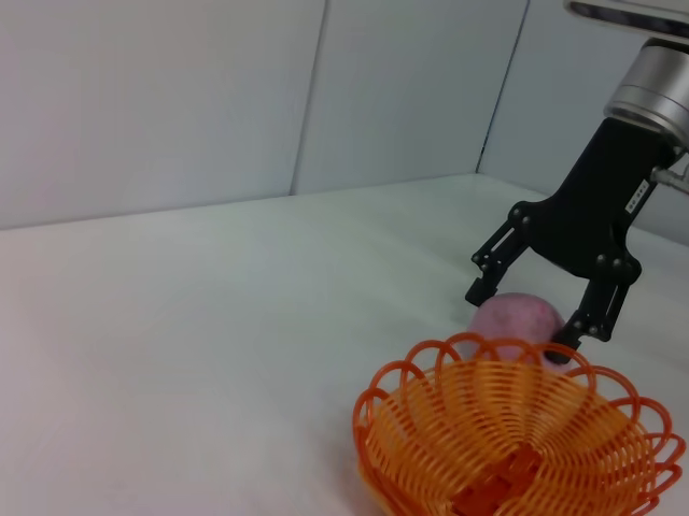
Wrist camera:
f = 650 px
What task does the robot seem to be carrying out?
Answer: It seems to be moving a rounded pink object into or out of a basket.
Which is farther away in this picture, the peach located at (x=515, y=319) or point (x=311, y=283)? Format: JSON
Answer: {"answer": "point (x=311, y=283)"}
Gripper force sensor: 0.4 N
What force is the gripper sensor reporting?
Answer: 0.4 N
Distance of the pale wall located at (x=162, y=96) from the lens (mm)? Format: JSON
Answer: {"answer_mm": 492}
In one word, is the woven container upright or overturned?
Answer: Upright
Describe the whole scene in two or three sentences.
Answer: A black two-fingered robot gripper reaches down over a pale work surface and holds a rounded pink object. In front of it is an orange woven basket with a looped rim. Plain pale panels form the background.
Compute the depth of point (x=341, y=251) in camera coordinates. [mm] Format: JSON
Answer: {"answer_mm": 539}
